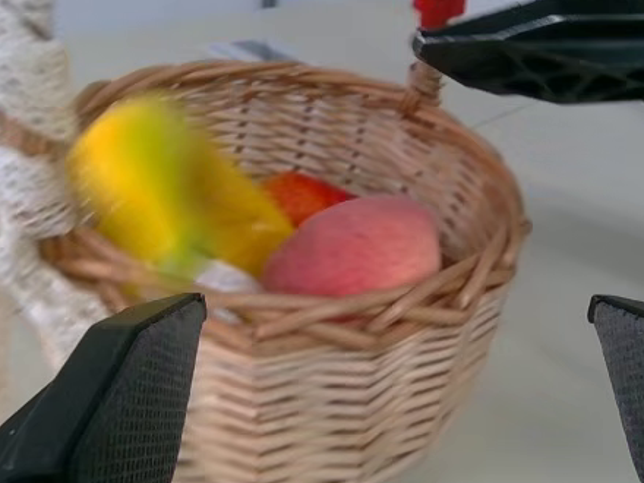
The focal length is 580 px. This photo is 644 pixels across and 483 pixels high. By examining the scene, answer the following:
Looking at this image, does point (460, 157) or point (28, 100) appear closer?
point (28, 100)

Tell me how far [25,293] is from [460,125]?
0.197m

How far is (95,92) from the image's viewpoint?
0.260m

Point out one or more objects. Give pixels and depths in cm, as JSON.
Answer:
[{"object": "red-orange fruit", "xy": [305, 192], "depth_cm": 29.1}]

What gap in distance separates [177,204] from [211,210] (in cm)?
1.9

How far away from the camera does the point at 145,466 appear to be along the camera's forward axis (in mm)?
76

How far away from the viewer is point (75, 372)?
7.0cm

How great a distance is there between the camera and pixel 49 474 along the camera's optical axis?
0.186 feet

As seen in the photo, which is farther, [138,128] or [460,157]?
[460,157]

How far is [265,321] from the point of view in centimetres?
15.7

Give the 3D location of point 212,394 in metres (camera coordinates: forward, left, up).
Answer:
(0.169, 0.032, -0.045)

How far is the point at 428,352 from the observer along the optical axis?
0.184m

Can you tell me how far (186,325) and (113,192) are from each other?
9.3 centimetres

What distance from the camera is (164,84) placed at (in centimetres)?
28.4

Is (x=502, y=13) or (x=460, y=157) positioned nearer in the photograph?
(x=502, y=13)

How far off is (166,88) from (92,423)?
248 millimetres

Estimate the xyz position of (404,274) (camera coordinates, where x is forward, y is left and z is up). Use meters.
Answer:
(0.183, -0.026, -0.011)

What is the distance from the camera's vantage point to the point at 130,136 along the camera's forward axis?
180mm
